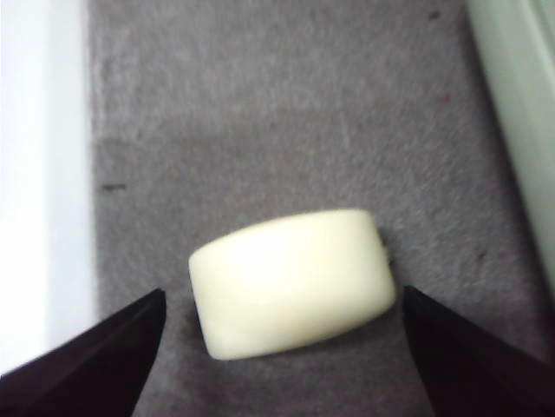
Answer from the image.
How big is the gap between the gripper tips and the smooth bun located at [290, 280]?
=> 21 millimeters
